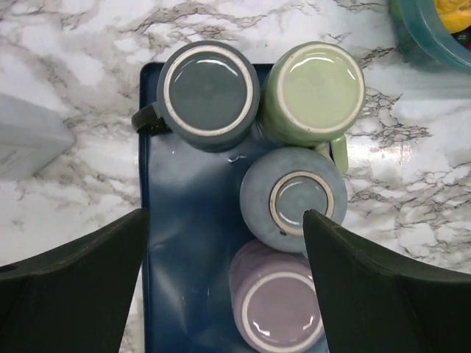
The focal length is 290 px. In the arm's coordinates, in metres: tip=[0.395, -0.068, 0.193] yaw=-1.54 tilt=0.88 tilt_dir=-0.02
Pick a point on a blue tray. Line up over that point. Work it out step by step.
Blue tray: pixel (190, 185)
Spot straight below the gripper: (223, 198)
Offset right in the image ≈ -0.037 m
Offset up in the image ≈ 0.015 m
Image right, in the arm's axes = (cos(yaw), sin(yaw)) = (cos(-1.54), sin(-1.54)) = (0.031, -1.000)
Image up, in the arm's axes = (-sin(yaw), cos(yaw)) = (1.000, 0.031)
Move = offset right · image right + offset up · image up = -0.037 · (0.031, -1.000) + 0.015 · (1.000, 0.031) = (0.014, 0.037) m
New position = tip + move = (0.395, -0.068) + (0.014, 0.037) = (0.409, -0.031) m
Distance to move = √(0.014² + 0.037²) = 0.040 m
Lined up before moving (within 0.02 m)? 0.040 ≥ 0.02, so no
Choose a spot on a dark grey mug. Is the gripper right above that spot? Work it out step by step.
Dark grey mug: pixel (208, 87)
Spot straight below the gripper: (223, 198)
Offset right in the image ≈ -0.011 m
Offset up in the image ≈ 0.092 m
Image right, in the arm's axes = (cos(yaw), sin(yaw)) = (cos(-1.54), sin(-1.54)) = (0.031, -1.000)
Image up, in the arm's axes = (-sin(yaw), cos(yaw)) = (1.000, 0.031)
Move = offset right · image right + offset up · image up = -0.011 · (0.031, -1.000) + 0.092 · (1.000, 0.031) = (0.092, 0.014) m
New position = tip + move = (0.395, -0.068) + (0.092, 0.014) = (0.487, -0.054) m
Distance to move = √(0.092² + 0.014²) = 0.093 m
Lined up (within 0.02 m)? 0.093 ≥ 0.02, so no
